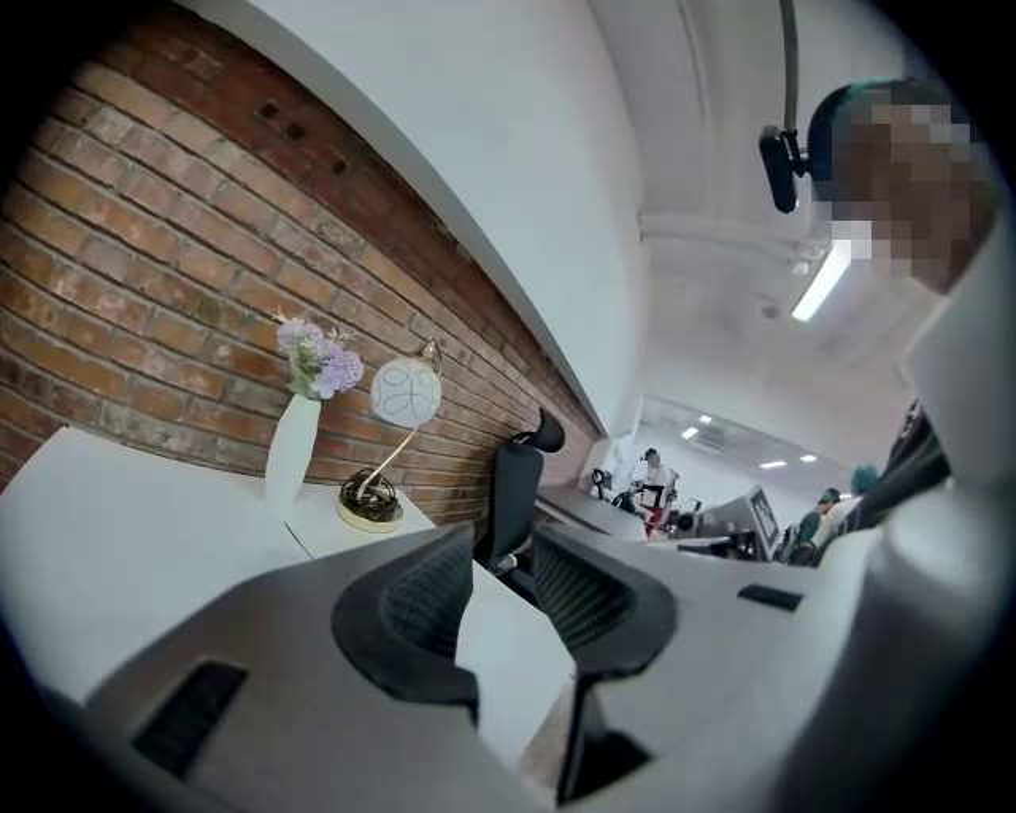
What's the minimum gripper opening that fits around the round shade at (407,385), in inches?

About 4.8 inches.

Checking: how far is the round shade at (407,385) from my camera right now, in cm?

About 38.6 centimeters.

